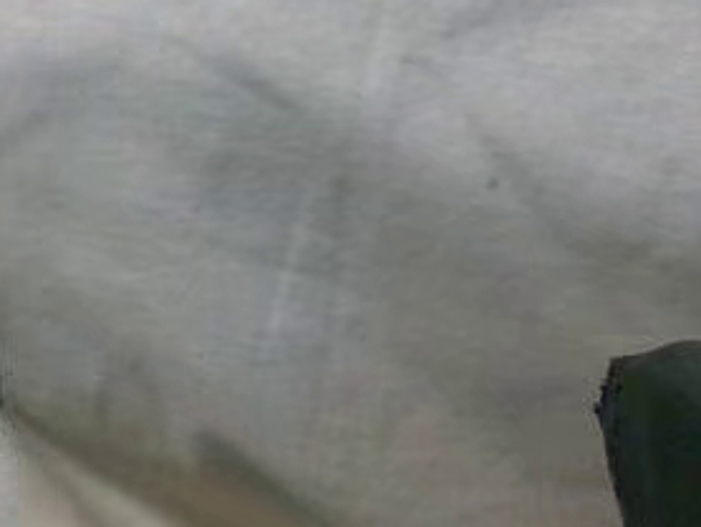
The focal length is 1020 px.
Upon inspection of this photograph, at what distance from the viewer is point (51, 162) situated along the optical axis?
137 millimetres

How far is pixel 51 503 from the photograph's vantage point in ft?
0.519

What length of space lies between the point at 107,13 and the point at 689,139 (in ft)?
0.233

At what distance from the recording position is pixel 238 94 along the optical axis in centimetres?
12.6

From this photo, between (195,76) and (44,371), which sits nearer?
(195,76)

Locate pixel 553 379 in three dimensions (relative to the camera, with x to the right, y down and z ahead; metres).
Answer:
(0.024, 0.014, 0.127)

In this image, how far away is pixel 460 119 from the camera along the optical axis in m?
0.120

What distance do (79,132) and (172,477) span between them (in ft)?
0.178

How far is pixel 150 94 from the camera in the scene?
0.130 meters

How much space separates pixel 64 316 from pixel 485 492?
6.4 cm

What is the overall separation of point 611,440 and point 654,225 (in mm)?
25

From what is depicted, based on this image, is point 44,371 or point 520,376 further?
point 44,371

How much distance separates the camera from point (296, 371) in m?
0.136

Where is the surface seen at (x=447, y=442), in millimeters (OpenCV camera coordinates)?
(12, 23, 135)

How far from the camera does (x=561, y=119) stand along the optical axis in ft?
0.387

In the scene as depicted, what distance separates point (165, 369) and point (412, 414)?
35 mm

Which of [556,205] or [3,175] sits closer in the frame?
[556,205]

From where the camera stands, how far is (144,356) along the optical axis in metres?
0.142

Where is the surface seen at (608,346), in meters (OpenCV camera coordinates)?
(0.029, 0.010, 0.123)

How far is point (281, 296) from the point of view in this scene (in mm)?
133

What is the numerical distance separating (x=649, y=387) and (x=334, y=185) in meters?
0.045
